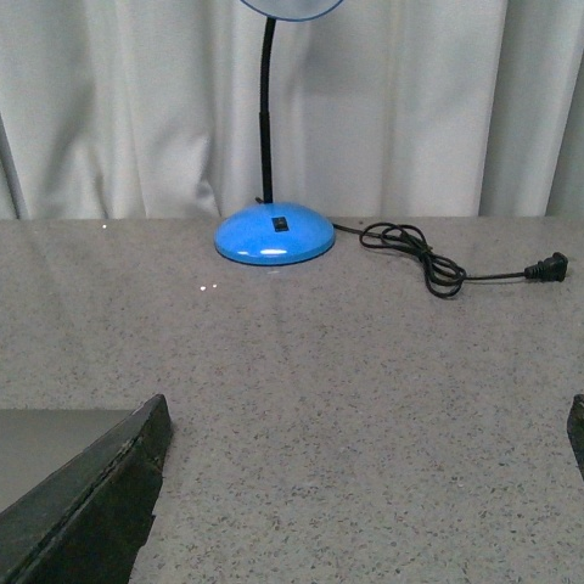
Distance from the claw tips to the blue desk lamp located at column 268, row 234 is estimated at 44.8 cm.
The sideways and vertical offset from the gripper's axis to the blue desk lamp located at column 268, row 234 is 6.6 cm left and 13.7 cm down.
